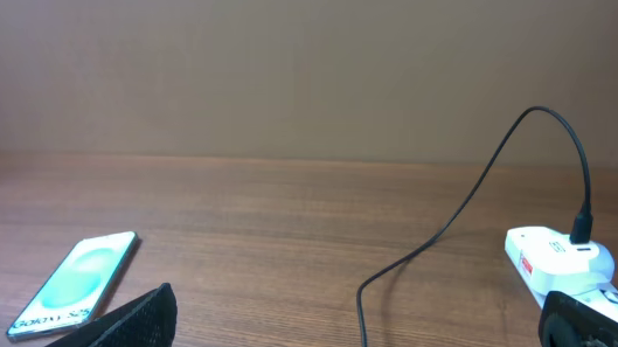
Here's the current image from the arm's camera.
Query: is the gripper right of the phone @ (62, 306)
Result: Yes
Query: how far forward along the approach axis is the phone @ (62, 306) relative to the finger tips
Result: The remaining forward travel before the fingers are even with the phone @ (62, 306) is 19.1 cm.
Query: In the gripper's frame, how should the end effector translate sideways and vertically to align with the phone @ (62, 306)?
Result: The alignment correction needed for the phone @ (62, 306) in the end effector's frame is 27.7 cm left and 19.1 cm down.
